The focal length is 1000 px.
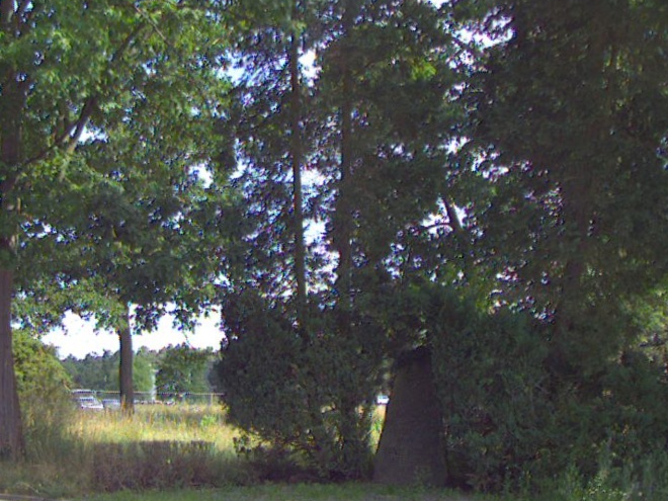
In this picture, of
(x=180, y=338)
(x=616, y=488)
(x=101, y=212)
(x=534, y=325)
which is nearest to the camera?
(x=616, y=488)

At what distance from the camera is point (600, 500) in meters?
12.8

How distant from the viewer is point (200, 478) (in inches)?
596

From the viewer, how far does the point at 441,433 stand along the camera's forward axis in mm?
16088

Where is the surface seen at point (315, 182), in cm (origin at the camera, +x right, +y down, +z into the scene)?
(-37, -108, 1730)

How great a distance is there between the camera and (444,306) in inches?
641

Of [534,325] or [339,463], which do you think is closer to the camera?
[339,463]

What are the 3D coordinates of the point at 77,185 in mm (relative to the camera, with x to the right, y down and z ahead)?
(-3920, -1003, 15187)

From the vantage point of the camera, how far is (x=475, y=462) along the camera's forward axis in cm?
1576

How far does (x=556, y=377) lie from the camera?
16804mm

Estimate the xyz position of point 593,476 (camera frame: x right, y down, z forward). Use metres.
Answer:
(3.23, 2.79, 13.52)

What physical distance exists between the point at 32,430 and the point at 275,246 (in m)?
5.66

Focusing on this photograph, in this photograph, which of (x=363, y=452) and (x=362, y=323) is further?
(x=363, y=452)

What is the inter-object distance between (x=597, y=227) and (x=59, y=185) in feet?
30.3

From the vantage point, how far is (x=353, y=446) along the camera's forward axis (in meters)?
17.2

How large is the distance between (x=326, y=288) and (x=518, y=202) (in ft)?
10.4

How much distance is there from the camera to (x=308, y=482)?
48.4 ft

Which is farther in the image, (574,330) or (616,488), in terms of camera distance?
(574,330)

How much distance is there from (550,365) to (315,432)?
147 inches

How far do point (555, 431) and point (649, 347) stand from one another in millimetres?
3401

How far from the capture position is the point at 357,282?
57.1 ft

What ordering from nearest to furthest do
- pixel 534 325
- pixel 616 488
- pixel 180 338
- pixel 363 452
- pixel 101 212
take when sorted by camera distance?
pixel 616 488
pixel 101 212
pixel 534 325
pixel 363 452
pixel 180 338

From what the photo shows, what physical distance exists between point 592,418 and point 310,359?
14.0 feet
